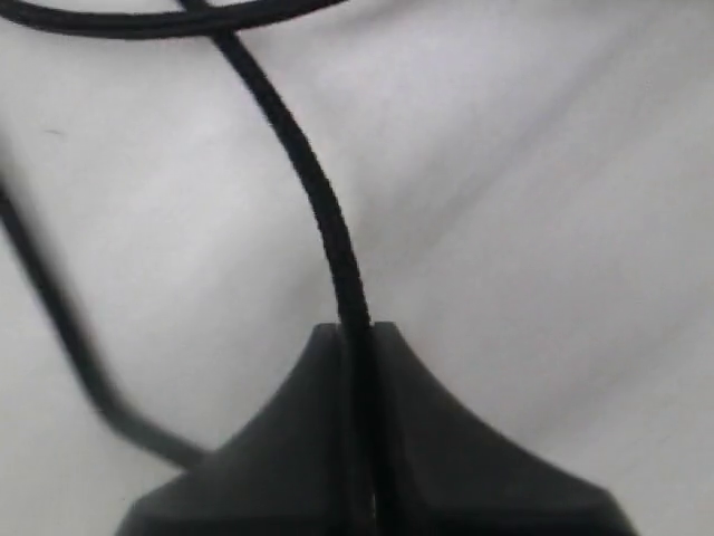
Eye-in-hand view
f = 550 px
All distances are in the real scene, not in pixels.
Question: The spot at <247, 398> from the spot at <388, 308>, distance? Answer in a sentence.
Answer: A string stretched from the spot at <247, 398> to the spot at <388, 308> would measure 5.7 centimetres.

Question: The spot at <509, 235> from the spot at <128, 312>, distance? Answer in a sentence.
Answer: A string stretched from the spot at <509, 235> to the spot at <128, 312> would measure 12.3 centimetres.

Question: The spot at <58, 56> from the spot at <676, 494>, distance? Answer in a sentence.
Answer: A string stretched from the spot at <58, 56> to the spot at <676, 494> would measure 23.7 centimetres.

